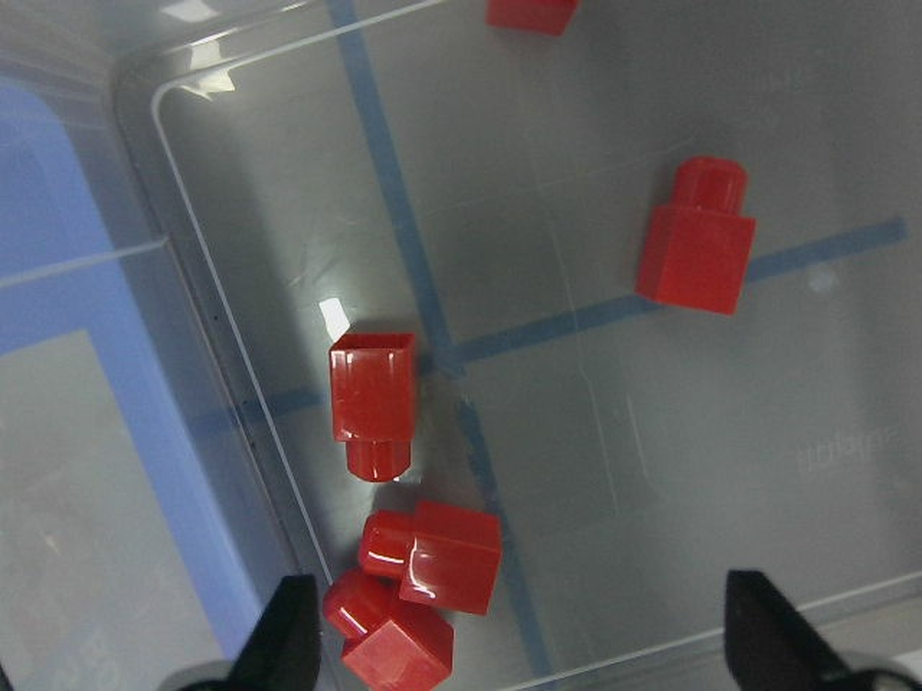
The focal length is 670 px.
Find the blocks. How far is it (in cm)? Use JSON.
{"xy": [373, 396], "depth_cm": 25.2}
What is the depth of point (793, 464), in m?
0.301
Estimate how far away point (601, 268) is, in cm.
28.1
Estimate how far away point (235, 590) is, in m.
0.265
